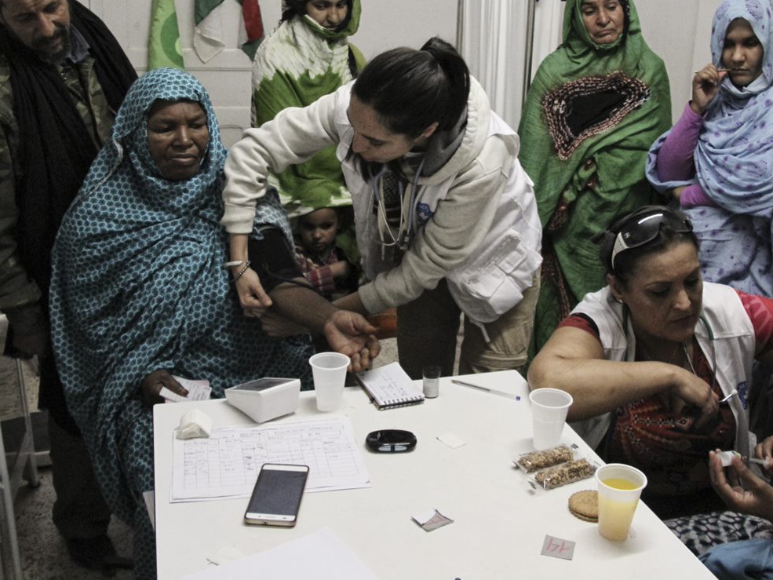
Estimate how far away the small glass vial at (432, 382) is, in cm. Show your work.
Opposite edges: (431, 365), (431, 398)
Physical span ≈ 6.8 cm
Span in the image = 398 − 365 = 33 px
Focal length ≈ 820 px
Depth = focal length × physical span ÷ span in the image = 820 × 6.8 ÷ 33 = 169.0 cm
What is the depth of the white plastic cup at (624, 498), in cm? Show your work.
Opposite edges: (620, 463), (620, 542)
Physical span ≈ 11.8 cm
Span in the image = 542 − 463 = 79 px
Depth = focal length × physical span ÷ span in the image = 820 × 11.8 ÷ 79 = 122.5 cm
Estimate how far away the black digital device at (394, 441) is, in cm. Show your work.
Opposite edges: (365, 441), (417, 441)
Physical span ≈ 9.4 cm
Span in the image = 417 − 365 = 52 px
Depth = focal length × physical span ÷ span in the image = 820 × 9.4 ÷ 52 = 148.2 cm
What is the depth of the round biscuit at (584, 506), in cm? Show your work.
Opposite edges: (586, 489), (586, 521)
Physical span ≈ 5.1 cm
Span in the image = 521 − 489 = 32 px
Depth = focal length × physical span ÷ span in the image = 820 × 5.1 ÷ 32 = 130.7 cm
